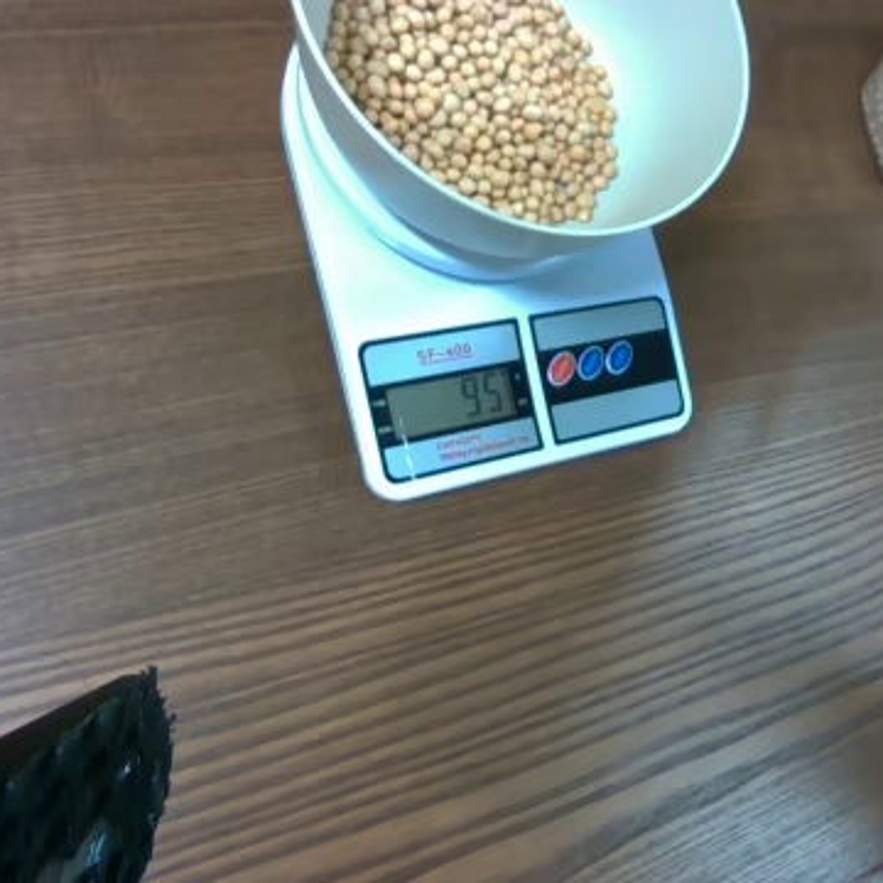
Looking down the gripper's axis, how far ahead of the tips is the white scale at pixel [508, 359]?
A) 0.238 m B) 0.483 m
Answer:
A
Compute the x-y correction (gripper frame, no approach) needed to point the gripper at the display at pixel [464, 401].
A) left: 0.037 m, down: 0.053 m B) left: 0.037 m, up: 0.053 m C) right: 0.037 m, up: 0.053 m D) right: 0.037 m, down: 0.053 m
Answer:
A
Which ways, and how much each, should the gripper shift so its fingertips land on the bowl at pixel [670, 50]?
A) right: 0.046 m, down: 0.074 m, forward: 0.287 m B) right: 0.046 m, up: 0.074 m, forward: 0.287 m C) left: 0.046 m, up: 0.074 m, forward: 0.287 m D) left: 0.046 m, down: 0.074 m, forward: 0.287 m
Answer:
B
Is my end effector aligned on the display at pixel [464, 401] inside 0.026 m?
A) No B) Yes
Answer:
A
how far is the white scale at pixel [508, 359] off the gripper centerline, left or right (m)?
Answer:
left: 0.020 m
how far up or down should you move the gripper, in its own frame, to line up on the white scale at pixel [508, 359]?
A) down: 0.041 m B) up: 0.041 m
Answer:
A
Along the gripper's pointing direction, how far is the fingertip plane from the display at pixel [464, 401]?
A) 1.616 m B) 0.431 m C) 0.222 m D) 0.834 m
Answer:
C
